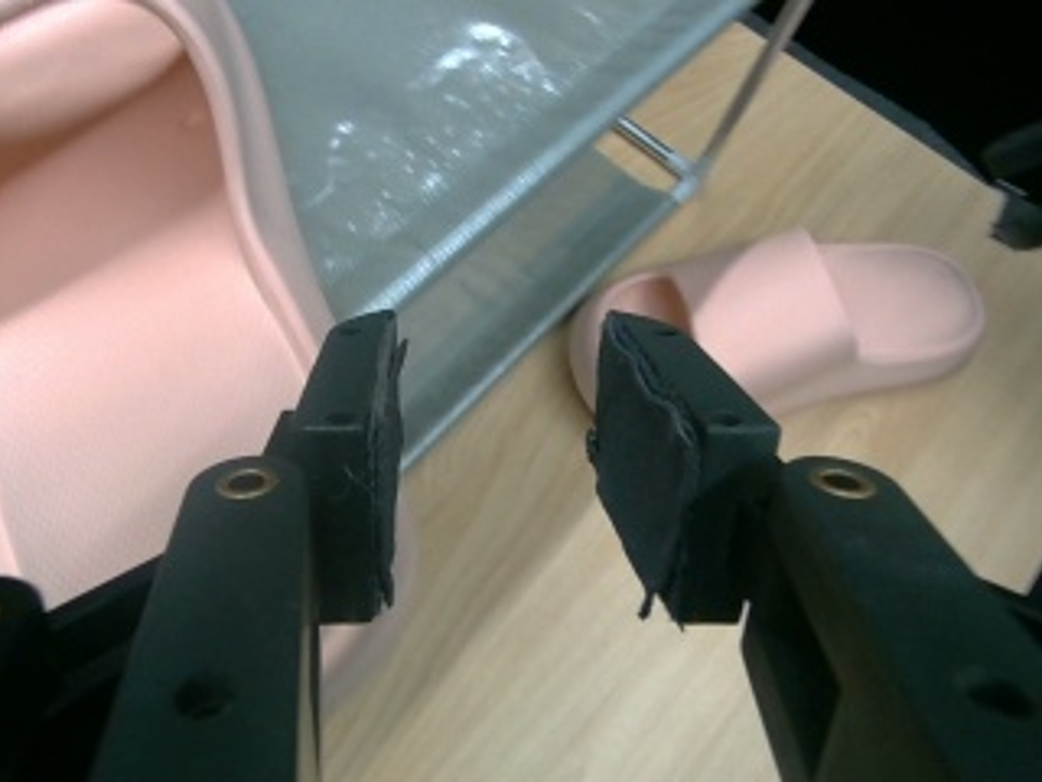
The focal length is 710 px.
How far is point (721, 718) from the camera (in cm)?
34.6
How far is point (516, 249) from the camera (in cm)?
44.4
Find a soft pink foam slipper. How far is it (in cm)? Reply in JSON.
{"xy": [828, 320], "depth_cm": 34.6}
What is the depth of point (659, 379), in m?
0.093
